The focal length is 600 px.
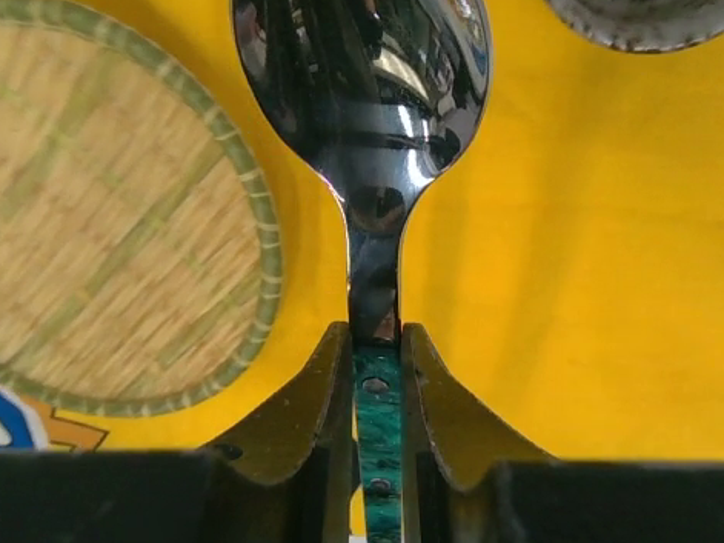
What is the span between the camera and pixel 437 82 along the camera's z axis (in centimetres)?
11.4

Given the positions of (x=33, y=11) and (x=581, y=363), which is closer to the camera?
(x=33, y=11)

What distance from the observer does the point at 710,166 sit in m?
0.20

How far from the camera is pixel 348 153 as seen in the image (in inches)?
4.72

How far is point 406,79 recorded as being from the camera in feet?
0.37

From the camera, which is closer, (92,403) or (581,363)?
(581,363)

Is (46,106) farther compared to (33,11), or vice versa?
(46,106)

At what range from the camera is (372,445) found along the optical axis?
0.460 feet

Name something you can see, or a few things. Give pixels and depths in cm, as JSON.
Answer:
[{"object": "plate", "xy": [73, 199], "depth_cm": 24.8}, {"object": "spoon", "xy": [362, 29], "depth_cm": 10.9}]

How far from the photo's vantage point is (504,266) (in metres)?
0.23

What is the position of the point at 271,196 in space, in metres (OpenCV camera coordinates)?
(-0.033, -0.027, 0.220)

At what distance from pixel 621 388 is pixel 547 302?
0.05 m

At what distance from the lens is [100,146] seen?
0.23 m

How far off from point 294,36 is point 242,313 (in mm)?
154

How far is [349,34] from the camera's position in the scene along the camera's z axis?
0.360ft

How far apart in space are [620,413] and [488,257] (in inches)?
3.77

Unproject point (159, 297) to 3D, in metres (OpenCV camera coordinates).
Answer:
(-0.086, 0.011, 0.261)

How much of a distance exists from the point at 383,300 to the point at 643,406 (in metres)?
0.18
